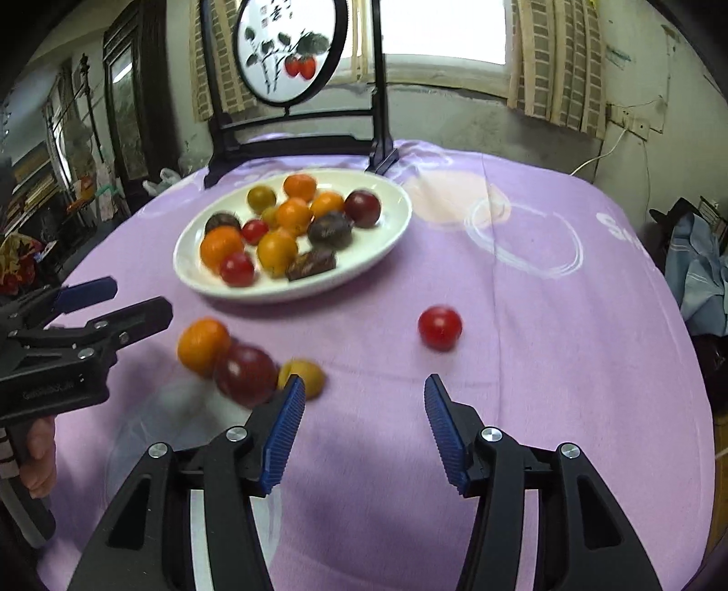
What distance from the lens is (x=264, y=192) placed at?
31.0 cm

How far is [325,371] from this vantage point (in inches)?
7.20

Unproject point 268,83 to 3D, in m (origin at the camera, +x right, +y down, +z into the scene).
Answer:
(-0.172, -0.406, 0.357)

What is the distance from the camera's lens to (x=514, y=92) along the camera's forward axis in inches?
22.10

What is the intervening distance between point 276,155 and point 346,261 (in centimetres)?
35.2

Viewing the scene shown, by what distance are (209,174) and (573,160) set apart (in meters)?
1.123

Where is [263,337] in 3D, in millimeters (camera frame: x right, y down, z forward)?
(-78, 21, 204)

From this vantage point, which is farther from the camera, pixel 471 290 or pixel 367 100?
pixel 367 100

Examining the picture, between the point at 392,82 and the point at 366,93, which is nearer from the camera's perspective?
the point at 392,82

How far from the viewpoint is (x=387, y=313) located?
0.701 ft

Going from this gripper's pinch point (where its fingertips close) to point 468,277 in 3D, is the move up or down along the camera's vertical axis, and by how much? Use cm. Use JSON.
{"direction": "up", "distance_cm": 6.5}

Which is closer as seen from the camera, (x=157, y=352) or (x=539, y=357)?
(x=539, y=357)

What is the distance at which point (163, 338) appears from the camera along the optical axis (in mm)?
206

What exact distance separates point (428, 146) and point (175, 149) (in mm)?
1501

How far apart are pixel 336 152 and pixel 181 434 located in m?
0.450

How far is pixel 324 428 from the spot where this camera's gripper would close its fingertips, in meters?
0.050

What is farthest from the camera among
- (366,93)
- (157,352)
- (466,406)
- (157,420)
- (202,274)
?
(366,93)

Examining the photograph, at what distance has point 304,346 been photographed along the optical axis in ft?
0.646

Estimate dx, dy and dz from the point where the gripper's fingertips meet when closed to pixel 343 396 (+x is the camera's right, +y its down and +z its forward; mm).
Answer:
(-15, 17, 41)

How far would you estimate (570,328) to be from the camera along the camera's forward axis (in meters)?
0.185

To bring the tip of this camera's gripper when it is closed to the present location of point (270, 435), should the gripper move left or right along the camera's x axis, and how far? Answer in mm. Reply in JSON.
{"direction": "left", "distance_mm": 30}

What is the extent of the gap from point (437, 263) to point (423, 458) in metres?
0.170

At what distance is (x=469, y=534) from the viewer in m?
0.105

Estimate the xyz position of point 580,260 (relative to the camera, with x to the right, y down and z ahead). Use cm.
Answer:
(23.5, -5.5, 23.6)

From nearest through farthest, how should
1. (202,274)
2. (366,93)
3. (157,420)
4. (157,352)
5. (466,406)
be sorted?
(466,406)
(157,420)
(157,352)
(202,274)
(366,93)

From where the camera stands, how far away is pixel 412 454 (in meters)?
0.142

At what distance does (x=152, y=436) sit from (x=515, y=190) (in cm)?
49.6
